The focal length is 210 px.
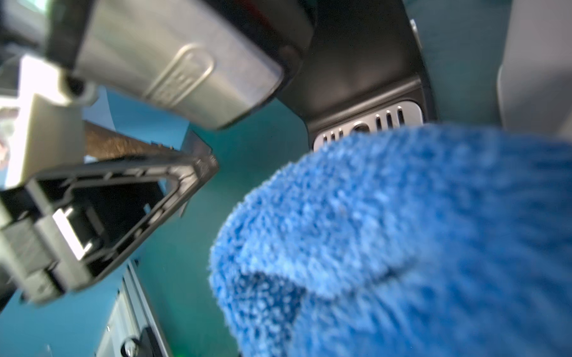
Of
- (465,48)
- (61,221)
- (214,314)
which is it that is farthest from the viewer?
(214,314)

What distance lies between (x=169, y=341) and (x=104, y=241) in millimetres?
309

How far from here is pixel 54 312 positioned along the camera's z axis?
49.3 centimetres

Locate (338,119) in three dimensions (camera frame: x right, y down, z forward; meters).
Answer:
(0.055, -0.058, 0.223)

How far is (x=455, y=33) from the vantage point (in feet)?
0.622

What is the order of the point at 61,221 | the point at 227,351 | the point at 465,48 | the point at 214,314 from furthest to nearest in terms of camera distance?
the point at 214,314 → the point at 227,351 → the point at 465,48 → the point at 61,221

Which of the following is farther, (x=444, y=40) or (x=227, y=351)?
(x=227, y=351)

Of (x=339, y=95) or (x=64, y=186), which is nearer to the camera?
(x=64, y=186)

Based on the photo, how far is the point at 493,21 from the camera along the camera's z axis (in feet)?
0.568

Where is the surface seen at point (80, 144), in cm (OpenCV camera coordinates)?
(-12.5, -1.9, 13.0)

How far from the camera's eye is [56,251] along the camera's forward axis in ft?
0.379

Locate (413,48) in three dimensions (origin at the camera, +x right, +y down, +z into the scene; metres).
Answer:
(0.097, -0.093, 0.160)

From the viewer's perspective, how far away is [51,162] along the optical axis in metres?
0.116

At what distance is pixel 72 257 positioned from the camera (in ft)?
0.384

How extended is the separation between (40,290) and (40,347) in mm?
644

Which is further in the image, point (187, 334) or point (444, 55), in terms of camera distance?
point (187, 334)

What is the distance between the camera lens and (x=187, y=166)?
5.43 inches

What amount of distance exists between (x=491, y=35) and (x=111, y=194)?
30.2cm

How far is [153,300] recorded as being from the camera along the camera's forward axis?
1.349ft

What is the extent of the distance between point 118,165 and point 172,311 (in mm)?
327

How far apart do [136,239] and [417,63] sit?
0.236 m

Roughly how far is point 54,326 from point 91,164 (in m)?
0.656

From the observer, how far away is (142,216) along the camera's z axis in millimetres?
139
